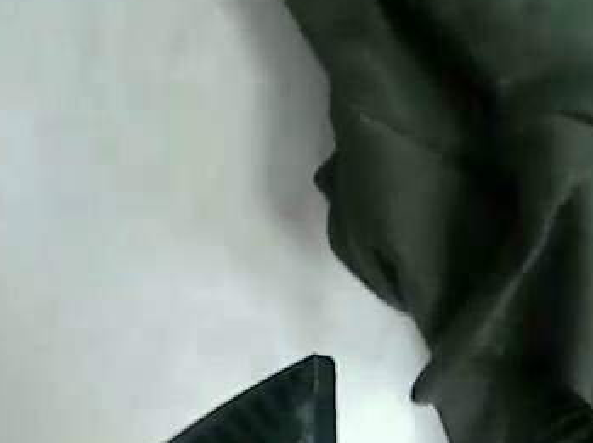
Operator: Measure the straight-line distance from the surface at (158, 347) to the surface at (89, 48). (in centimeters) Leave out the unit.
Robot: 5.2
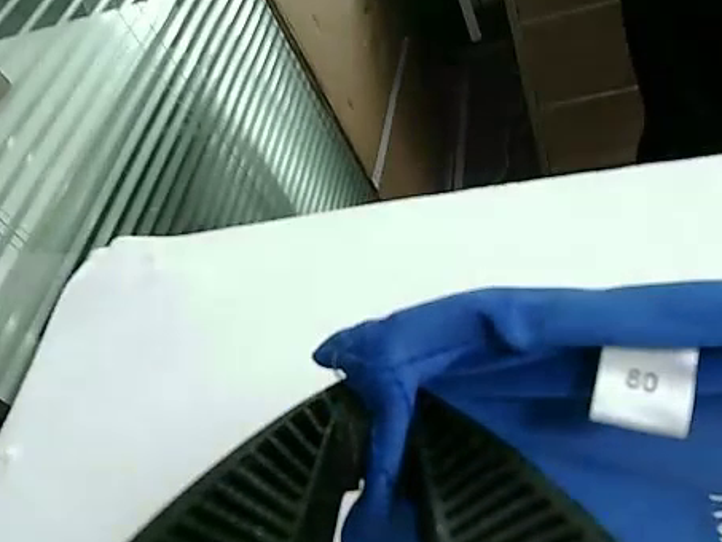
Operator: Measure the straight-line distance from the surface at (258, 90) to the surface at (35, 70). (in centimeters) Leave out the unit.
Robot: 46.1
